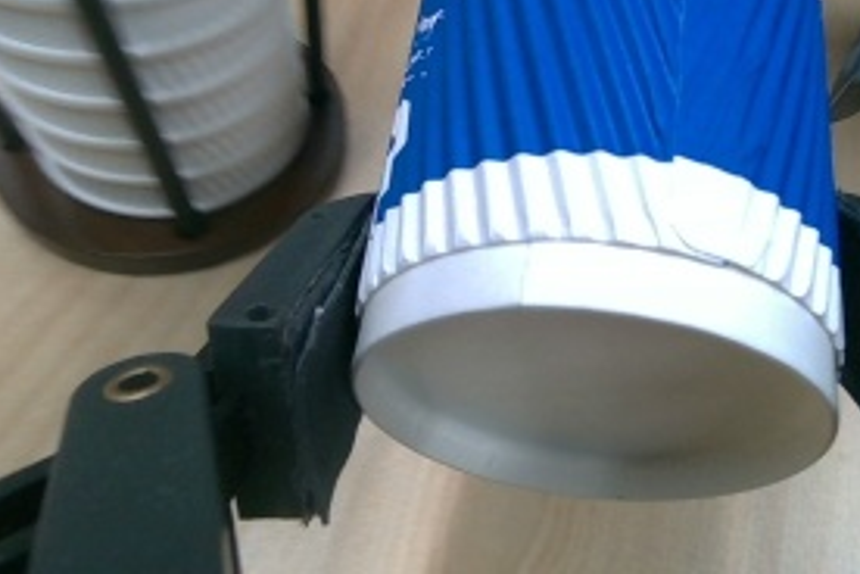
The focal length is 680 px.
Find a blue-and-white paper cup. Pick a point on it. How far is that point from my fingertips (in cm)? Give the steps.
Where the fingertips would meet: pixel (588, 244), depth ≈ 11.4 cm
Blue-and-white paper cup: pixel (599, 347), depth ≈ 6.4 cm
Forward = object depth - fingertip depth = 6.4 - 11.4 = -5.0 cm
Right of the fingertips ≈ -0.3 cm
Down from the fingertips ≈ 0.6 cm
Total distance = sqrt(forward^2 + right^2 + down^2) = sqrt((-5.0)^2 + (-0.3)^2 + 0.6^2) = 5.0 cm
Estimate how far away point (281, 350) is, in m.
0.065
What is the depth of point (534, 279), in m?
0.060
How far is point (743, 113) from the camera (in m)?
0.071
